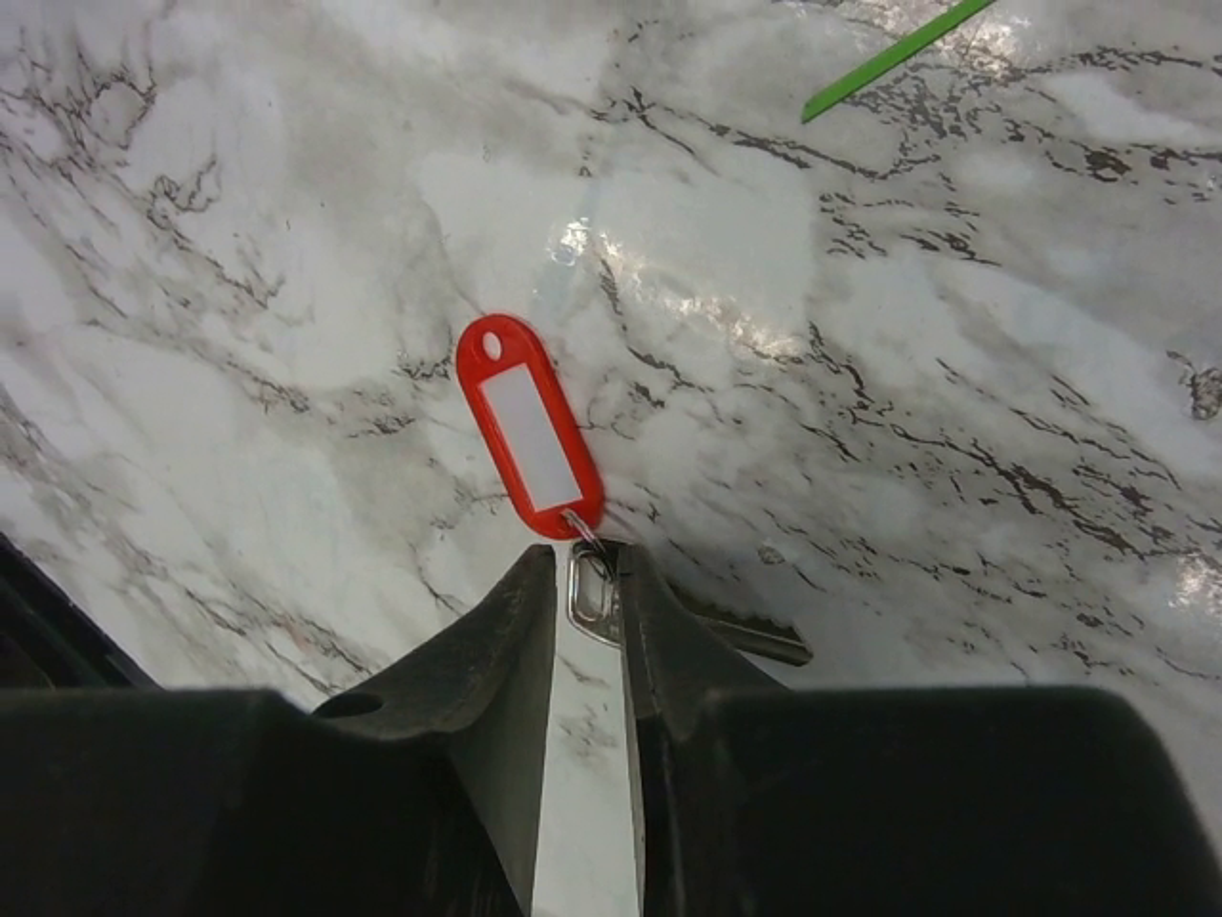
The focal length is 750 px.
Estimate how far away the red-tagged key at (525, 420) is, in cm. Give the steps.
True size ≈ 4.9 cm
Edges: (482, 317), (574, 535)
Apparent size = √((574 - 482)² + (535 - 317)²) = 237 px
Distance = focal length · true size / apparent size = 750 · 4.9 / 237 = 15.5 cm
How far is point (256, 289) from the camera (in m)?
0.185
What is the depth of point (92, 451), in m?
0.256
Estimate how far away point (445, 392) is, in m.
0.165
